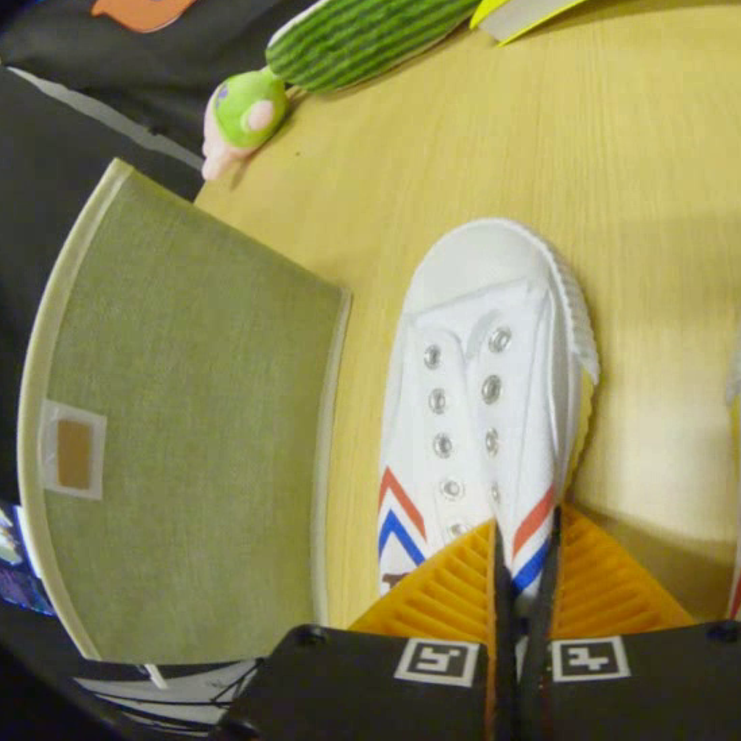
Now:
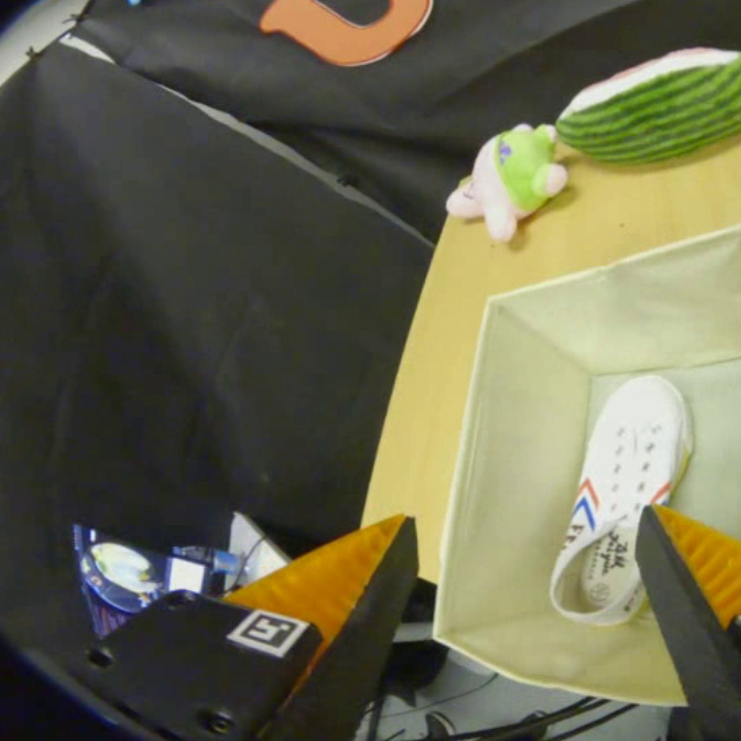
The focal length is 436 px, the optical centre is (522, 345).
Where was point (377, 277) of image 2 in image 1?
hidden
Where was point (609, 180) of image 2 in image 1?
[321, 107]
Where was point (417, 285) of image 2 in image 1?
hidden
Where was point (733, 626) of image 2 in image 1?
on the gripper
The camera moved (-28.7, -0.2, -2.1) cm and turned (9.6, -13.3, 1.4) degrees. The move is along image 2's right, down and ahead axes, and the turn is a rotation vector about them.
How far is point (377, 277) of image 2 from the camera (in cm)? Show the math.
In image 1: hidden, so can't triangulate
Depth ≈ 99.4 cm
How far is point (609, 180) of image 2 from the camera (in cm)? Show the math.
In image 1: (321, 107)
Lens distortion: too large to triangulate
Depth ≈ 57.7 cm
